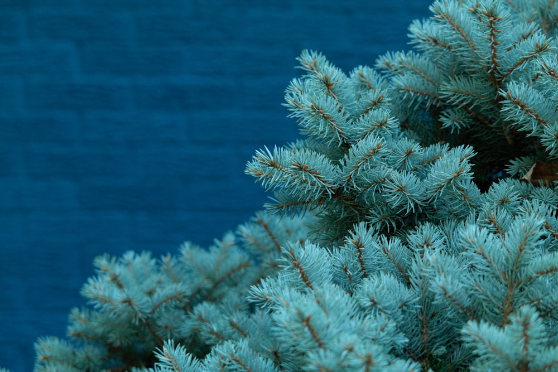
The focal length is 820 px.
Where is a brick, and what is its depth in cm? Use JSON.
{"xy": [239, 126], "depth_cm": 153.5}
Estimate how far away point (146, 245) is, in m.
1.553
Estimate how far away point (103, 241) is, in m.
1.559
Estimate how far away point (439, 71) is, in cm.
96.7
